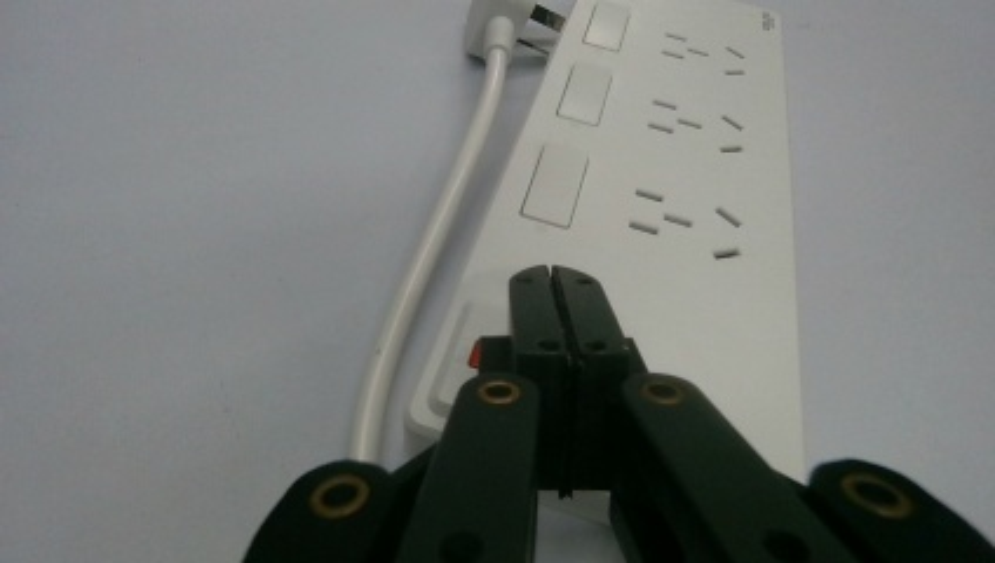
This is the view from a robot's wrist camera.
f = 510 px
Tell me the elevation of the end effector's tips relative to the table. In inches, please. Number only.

1.2

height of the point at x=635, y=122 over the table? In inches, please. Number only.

0.9

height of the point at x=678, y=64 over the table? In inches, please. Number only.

1.0

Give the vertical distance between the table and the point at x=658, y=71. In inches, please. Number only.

1.0

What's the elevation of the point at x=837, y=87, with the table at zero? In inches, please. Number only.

0.0

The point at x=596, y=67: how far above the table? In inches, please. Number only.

1.0

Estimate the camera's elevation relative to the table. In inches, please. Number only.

5.0

